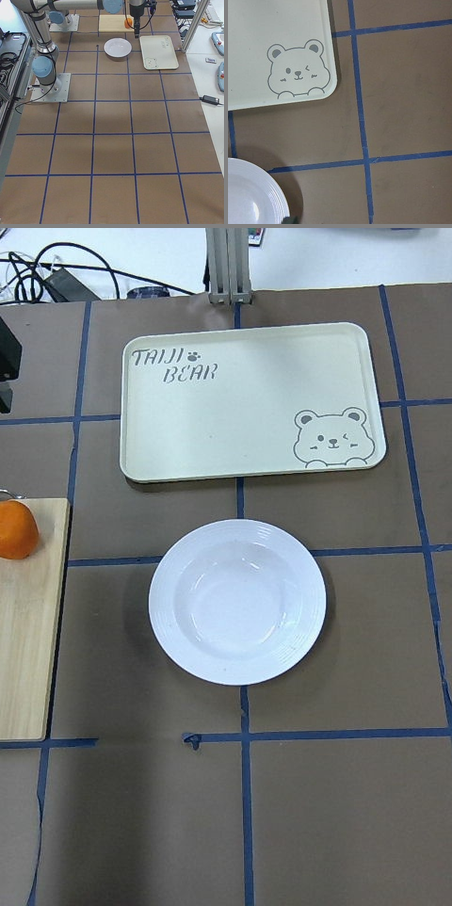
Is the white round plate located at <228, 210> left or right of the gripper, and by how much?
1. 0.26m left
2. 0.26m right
1
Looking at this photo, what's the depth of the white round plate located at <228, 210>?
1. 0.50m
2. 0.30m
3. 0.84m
1
